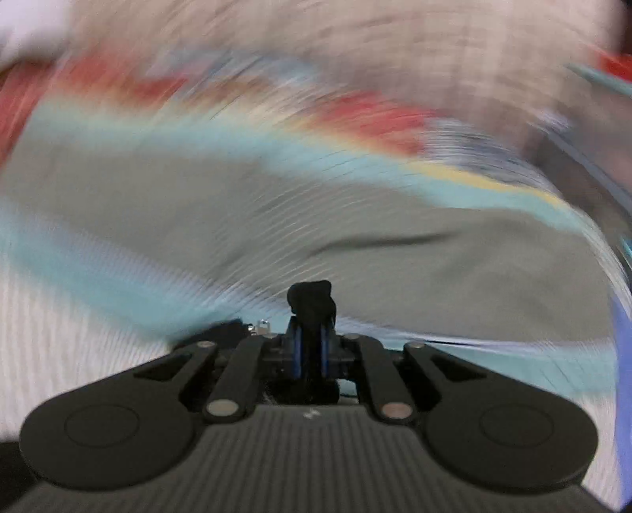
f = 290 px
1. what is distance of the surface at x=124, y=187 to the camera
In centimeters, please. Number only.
39
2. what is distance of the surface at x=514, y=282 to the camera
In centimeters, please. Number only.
32
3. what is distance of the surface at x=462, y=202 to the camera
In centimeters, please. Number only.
38
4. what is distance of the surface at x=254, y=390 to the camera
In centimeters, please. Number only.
7
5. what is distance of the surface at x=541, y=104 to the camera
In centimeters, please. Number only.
71
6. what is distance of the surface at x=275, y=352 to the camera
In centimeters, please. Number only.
9
